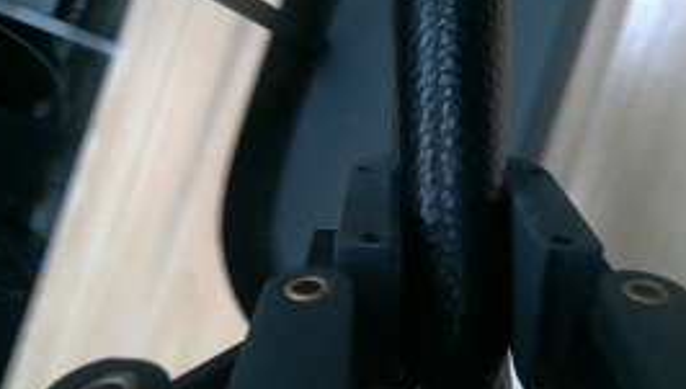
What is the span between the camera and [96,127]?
459 millimetres

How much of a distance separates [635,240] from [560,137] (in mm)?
51

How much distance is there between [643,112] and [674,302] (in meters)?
0.17

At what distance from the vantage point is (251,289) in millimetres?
293

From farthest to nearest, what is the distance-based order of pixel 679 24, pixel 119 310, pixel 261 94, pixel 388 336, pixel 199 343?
1. pixel 119 310
2. pixel 199 343
3. pixel 261 94
4. pixel 679 24
5. pixel 388 336

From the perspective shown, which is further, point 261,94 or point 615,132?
point 261,94

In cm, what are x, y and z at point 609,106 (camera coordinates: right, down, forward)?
(10.7, -3.5, 21.4)

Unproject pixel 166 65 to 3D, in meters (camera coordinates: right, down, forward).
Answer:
(-0.127, -0.094, 0.412)

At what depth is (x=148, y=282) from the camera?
0.38 metres

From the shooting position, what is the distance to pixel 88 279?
43.0 cm

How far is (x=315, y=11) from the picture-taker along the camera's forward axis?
12.30 inches

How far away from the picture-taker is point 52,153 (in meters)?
1.54

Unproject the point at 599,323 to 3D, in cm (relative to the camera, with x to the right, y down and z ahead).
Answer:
(3.2, 1.6, 6.9)

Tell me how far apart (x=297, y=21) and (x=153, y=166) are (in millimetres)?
164

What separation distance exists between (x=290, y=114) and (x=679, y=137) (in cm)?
19.8

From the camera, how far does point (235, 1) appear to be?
26.0cm

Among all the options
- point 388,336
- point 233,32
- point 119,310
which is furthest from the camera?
point 119,310

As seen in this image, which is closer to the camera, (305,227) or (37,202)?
(305,227)

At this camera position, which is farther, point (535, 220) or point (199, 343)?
point (199, 343)

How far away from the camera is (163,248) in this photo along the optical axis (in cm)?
37.9

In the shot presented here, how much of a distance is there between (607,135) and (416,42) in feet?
0.51

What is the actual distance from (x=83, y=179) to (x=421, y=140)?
42.5 cm

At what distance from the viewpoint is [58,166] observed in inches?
61.61
